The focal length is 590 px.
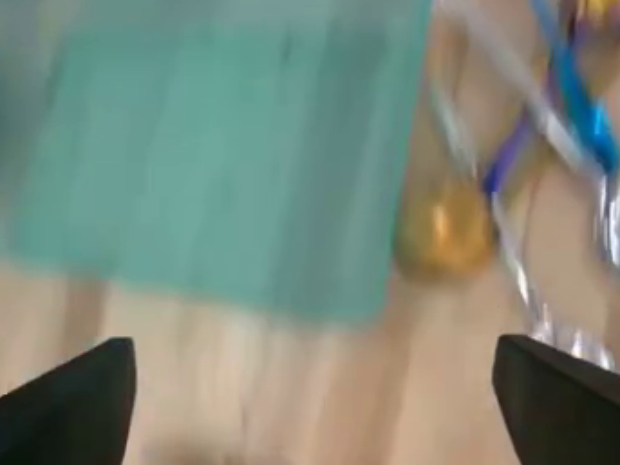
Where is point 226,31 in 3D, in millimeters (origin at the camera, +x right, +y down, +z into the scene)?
(-52, -125, 368)

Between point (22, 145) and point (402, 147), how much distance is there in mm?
244

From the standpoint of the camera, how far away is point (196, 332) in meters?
0.324

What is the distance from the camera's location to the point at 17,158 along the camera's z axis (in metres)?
0.374

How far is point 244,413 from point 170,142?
6.58 inches

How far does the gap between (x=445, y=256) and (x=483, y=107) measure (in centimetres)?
8.6

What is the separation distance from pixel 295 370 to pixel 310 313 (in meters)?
0.031

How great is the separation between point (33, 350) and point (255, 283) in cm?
14.4

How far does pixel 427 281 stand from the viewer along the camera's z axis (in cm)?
30.9

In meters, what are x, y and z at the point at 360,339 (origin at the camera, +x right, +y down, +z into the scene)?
(0.026, 0.056, 0.308)

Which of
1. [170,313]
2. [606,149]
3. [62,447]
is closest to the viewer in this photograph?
[62,447]

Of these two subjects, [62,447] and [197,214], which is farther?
[197,214]

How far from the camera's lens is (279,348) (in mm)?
314

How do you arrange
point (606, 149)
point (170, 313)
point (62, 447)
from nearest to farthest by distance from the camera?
point (62, 447) → point (606, 149) → point (170, 313)

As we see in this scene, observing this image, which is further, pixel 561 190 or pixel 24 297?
pixel 24 297

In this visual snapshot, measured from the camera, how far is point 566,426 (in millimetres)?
87

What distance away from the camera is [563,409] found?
8.8 cm

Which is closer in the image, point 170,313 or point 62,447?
point 62,447

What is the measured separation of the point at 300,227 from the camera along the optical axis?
328 mm

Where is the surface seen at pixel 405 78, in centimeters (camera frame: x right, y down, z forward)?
(5.3, -8.6, 33.9)

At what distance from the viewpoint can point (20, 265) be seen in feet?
1.164

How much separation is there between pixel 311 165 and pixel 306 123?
0.085 feet

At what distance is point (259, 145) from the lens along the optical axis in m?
0.345
